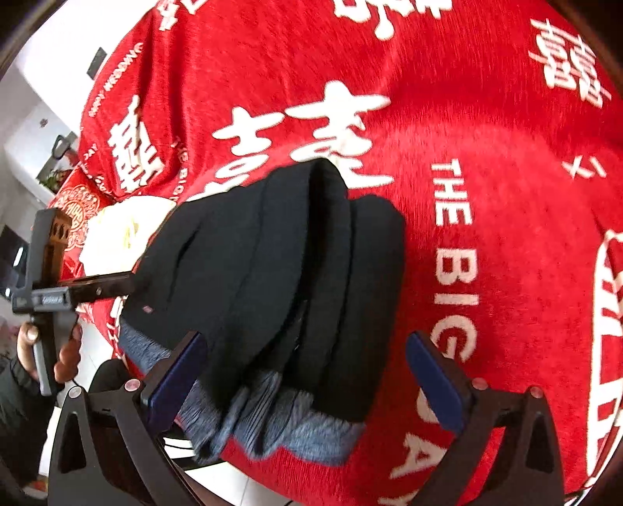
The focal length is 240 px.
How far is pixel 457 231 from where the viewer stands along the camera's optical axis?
0.165 metres

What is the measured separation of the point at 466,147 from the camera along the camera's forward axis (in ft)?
0.710

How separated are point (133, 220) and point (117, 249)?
0.324 ft

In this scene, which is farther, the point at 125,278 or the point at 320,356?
the point at 125,278

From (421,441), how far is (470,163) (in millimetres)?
262

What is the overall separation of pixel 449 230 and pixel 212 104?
48.4 centimetres

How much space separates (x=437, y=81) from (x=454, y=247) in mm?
264

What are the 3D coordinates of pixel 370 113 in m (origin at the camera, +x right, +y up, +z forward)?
(0.098, 0.229, 0.299)

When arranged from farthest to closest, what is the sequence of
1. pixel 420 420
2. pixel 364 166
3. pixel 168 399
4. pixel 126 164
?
pixel 126 164, pixel 364 166, pixel 420 420, pixel 168 399

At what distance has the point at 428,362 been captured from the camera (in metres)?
0.085

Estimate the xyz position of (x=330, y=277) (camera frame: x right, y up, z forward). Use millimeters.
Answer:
(14, -7, 132)

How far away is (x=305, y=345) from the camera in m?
0.118

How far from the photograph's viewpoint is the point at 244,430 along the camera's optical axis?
96mm

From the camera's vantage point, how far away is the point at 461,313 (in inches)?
5.28

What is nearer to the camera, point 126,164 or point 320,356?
point 320,356

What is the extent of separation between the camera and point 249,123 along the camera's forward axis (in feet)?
1.296

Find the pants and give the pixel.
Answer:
[280,273]

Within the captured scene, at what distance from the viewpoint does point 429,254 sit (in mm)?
166
